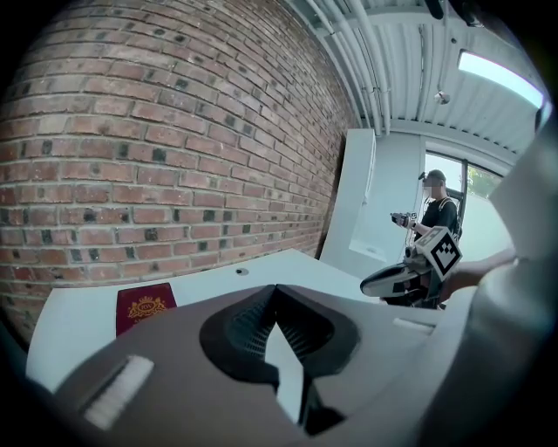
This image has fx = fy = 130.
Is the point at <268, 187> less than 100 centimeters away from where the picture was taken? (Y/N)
Y
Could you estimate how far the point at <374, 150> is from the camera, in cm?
~111.0 centimeters
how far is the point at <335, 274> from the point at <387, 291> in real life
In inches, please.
~22.1 inches
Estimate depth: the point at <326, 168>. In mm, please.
~1048 millimeters
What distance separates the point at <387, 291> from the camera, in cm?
~16.5 centimeters
